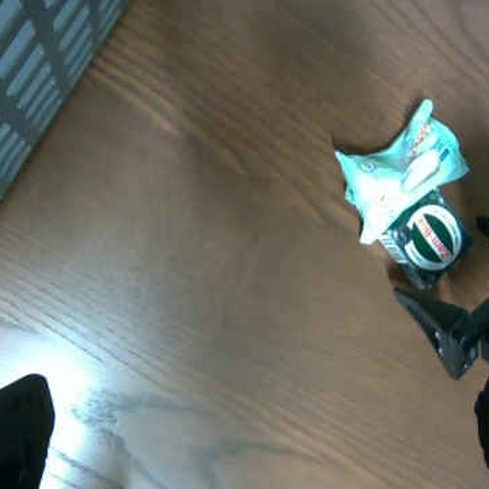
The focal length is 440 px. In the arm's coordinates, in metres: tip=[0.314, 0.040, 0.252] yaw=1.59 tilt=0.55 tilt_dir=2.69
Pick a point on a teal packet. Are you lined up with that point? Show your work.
Teal packet: pixel (395, 175)
Where the gripper would land: (172, 298)
Gap right in the picture ~ 0.172 m
Gap up in the picture ~ 0.098 m
Picture right, in the arm's axes = (cos(yaw), sin(yaw)) = (cos(1.59), sin(1.59)) = (-0.019, 1.000)
Picture up, in the arm's axes = (-sin(yaw), cos(yaw)) = (-1.000, -0.019)
Move = gap right * picture right + gap up * picture up = 0.172 * (-0.019, 1.000) + 0.098 * (-1.000, -0.019) = (-0.101, 0.170) m
Target = tip + move = (0.314, 0.040) + (-0.101, 0.170) = (0.213, 0.210) m
Distance to move = sqrt((-0.101)**2 + 0.170**2) = 0.198 m
Lined up (within 0.02 m)? 0.198 >= 0.02, so no
